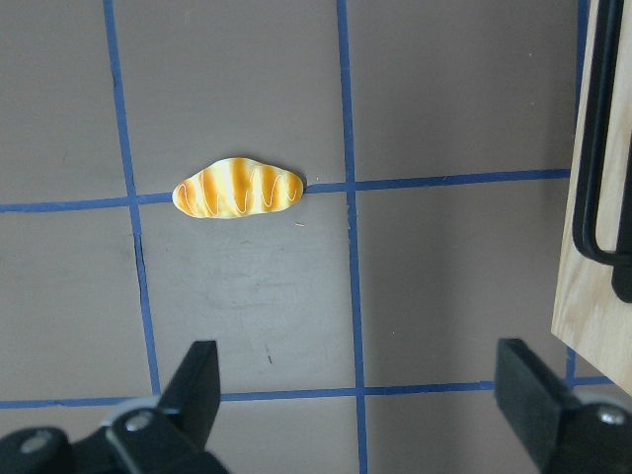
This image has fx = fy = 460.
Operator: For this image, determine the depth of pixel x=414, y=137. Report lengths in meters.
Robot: 0.485 m or so.
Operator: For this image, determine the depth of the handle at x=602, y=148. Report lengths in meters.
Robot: 0.249 m or so.
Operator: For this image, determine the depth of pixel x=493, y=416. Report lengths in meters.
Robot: 0.539 m or so.
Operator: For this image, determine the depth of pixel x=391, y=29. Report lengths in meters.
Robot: 0.467 m or so.
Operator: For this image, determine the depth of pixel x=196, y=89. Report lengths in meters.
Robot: 0.483 m or so.
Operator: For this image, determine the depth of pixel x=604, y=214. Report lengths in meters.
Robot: 0.297 m or so.
